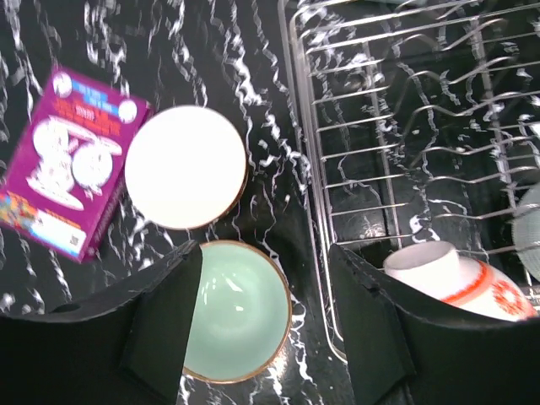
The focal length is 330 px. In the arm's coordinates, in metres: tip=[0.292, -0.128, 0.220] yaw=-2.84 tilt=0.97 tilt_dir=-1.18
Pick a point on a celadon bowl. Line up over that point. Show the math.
Celadon bowl: at (240, 324)
Going straight down, the gripper lands at: (295, 241)
Gap right in the picture ≈ -0.049 m
Gap up in the picture ≈ -0.077 m
Picture right, in the arm's axes = (cos(yaw), sin(yaw)) = (cos(-2.84), sin(-2.84)) = (-0.955, -0.297)
Picture up, in the arm's axes = (-sin(yaw), cos(yaw)) = (0.297, -0.955)
Move = gap right × picture right + gap up × picture up = -0.049 × (-0.955, -0.297) + (-0.077) × (0.297, -0.955) = (0.024, 0.088) m
Goal = tip + move = (0.292, -0.128) + (0.024, 0.088) = (0.316, -0.040) m
Distance to move = √(0.024² + 0.088²) = 0.091 m
Lined up before moving (within 0.02 m)? 0.091 ≥ 0.02, so no
